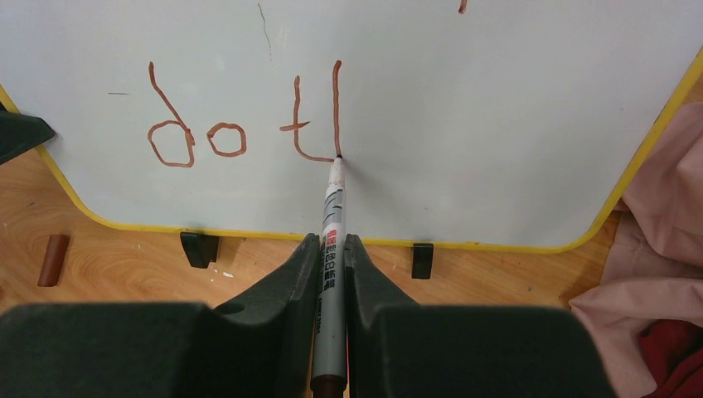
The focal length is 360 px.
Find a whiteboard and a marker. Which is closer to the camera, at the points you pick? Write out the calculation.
Whiteboard: pixel (504, 95), depth ≈ 17.0 cm
Marker: pixel (328, 383), depth ≈ 8.3 cm
Compare the depths: 8.3 < 17.0
Answer: marker
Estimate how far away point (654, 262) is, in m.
0.23
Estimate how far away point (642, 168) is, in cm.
22.2
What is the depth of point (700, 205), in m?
0.18
